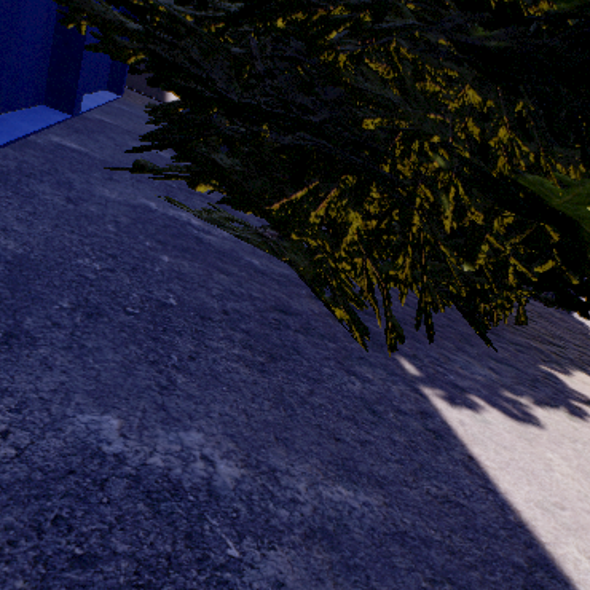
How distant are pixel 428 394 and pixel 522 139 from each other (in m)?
2.31

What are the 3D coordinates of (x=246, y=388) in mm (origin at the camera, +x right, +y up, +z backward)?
(-290, -580, -3060)

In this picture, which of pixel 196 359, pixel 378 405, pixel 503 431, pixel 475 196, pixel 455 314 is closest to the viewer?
pixel 196 359

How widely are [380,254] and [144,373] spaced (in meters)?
3.07

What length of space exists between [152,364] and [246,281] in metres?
2.22

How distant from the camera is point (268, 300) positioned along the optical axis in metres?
4.78

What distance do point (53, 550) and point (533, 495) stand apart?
2.79 metres

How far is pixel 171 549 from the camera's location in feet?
5.71

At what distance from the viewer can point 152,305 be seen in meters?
3.72

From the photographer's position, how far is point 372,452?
2865mm

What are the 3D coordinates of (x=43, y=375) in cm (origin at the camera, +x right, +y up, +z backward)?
(-120, -40, -248)

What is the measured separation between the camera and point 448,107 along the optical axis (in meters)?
4.55

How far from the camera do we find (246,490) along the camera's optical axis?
2177 millimetres

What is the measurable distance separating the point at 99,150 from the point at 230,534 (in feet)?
25.8

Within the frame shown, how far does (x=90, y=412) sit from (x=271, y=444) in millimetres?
887

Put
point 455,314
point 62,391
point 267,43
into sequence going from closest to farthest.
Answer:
1. point 62,391
2. point 267,43
3. point 455,314

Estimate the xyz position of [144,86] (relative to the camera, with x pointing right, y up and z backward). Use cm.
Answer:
(-708, 961, -2676)

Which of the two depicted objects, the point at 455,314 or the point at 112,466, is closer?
the point at 112,466

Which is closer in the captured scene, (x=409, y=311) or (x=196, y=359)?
(x=196, y=359)

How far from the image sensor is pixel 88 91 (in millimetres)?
15680

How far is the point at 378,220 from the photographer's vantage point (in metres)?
4.72

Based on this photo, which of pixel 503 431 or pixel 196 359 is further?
pixel 503 431

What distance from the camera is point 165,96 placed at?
88.2 ft
